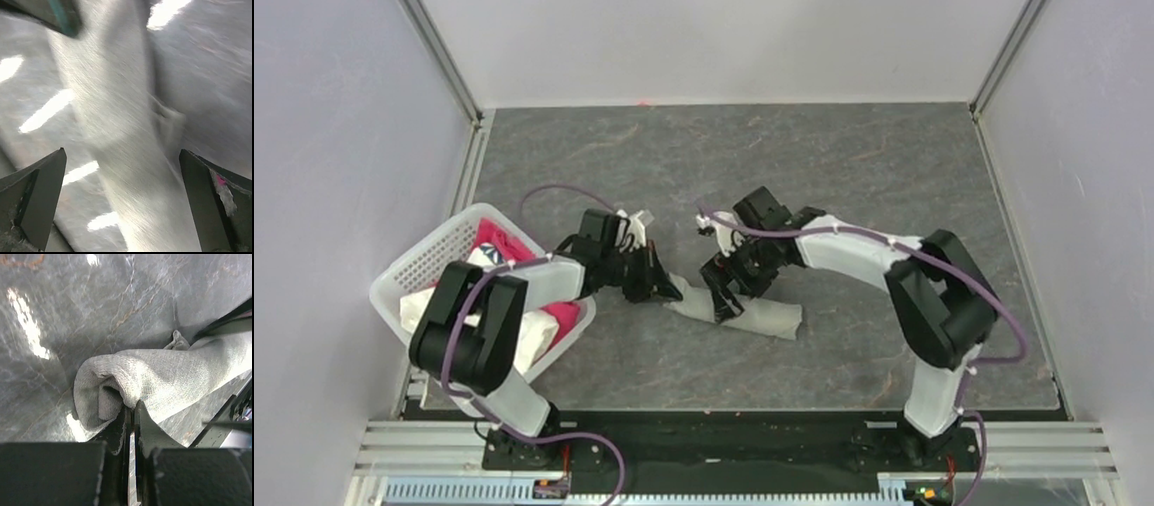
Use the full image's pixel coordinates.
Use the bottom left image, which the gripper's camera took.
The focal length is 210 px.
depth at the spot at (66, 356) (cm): 12.8
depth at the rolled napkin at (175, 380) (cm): 16.2
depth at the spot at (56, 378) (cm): 12.8
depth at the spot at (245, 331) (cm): 20.7
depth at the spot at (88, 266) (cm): 11.8
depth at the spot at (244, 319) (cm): 17.9
